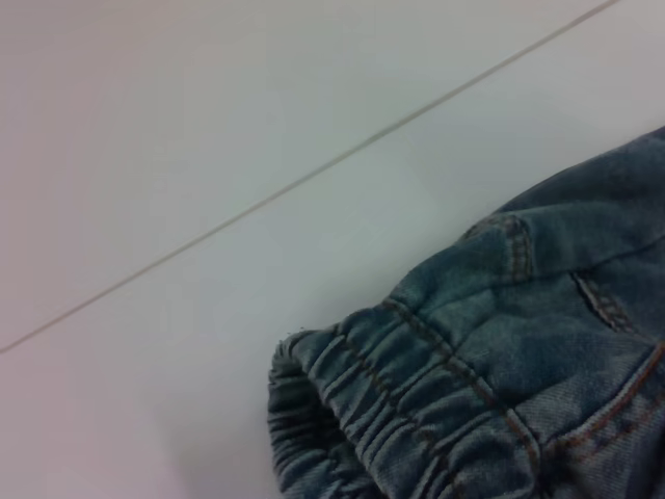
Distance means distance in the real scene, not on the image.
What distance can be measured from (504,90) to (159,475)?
262 mm

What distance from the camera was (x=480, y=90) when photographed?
35.5 centimetres

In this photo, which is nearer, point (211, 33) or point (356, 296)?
point (356, 296)

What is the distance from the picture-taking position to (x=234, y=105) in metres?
0.392

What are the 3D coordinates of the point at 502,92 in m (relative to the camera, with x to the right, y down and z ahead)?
(0.098, -0.089, 0.351)

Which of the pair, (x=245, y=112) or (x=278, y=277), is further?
(x=245, y=112)

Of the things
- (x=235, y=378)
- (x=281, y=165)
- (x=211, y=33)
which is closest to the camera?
(x=235, y=378)

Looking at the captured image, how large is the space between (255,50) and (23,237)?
7.38 inches

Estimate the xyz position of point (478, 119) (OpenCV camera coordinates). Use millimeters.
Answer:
(82, -72, 343)

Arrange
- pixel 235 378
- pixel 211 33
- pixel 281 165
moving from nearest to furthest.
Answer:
pixel 235 378, pixel 281 165, pixel 211 33

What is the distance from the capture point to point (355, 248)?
1.007 feet

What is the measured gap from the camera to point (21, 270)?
34.6cm

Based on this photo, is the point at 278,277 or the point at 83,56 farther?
the point at 83,56

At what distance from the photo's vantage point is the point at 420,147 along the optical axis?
1.112 feet

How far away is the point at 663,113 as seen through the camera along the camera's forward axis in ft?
1.042

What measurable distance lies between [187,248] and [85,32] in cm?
24.7

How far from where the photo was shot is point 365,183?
0.331m

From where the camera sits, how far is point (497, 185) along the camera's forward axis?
31.2 cm

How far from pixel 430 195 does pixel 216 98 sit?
16.2 cm

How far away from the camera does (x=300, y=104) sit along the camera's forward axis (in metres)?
0.380

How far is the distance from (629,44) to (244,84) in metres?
0.225

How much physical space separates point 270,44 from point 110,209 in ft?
0.514

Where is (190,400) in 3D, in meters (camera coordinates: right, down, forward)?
(-0.058, 0.064, 0.276)
